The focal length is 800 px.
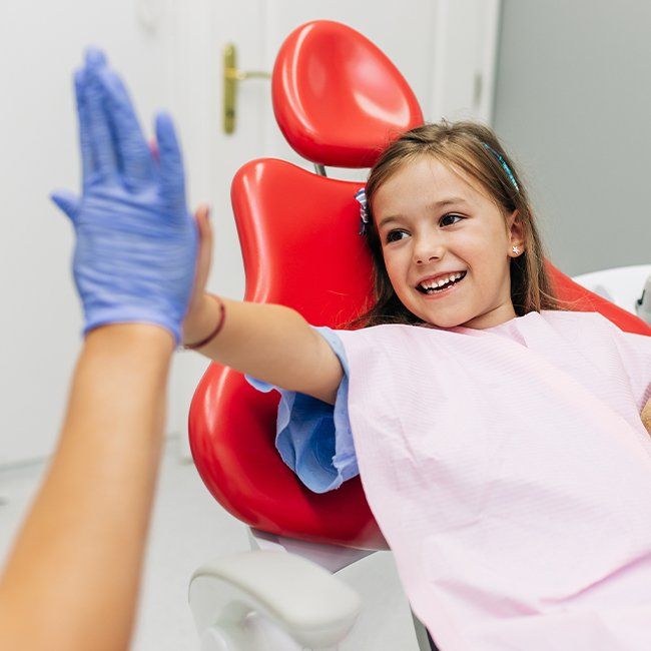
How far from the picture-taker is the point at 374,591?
5.66 ft

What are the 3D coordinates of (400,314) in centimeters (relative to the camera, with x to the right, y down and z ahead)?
(10, -1, 107)

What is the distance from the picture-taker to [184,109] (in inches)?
82.5

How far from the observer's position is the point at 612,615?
703 millimetres

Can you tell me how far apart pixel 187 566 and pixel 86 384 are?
1.37 metres

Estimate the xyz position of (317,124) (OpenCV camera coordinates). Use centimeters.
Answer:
(-1, -29, 114)

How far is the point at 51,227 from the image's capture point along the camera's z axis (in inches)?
80.7

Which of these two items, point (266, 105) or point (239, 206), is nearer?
point (239, 206)

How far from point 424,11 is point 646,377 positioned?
5.49ft

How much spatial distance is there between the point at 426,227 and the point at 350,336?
0.70 ft

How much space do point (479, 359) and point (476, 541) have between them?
23cm

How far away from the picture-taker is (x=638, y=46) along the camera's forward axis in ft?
6.86

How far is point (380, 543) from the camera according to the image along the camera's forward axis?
926 millimetres

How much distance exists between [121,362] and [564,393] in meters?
0.55

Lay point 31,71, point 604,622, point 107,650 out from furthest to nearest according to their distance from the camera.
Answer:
point 31,71, point 604,622, point 107,650

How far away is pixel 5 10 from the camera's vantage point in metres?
1.88

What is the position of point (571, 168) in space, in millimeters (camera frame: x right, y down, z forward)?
(703, -448, 2297)

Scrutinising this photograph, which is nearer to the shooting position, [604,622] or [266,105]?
[604,622]

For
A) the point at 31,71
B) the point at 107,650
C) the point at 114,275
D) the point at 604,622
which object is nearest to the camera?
the point at 107,650

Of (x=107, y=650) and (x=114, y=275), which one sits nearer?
(x=107, y=650)

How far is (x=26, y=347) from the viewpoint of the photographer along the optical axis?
6.84 ft

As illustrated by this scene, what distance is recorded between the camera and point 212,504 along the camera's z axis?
2070 mm

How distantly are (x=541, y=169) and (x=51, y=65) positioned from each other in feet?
4.55
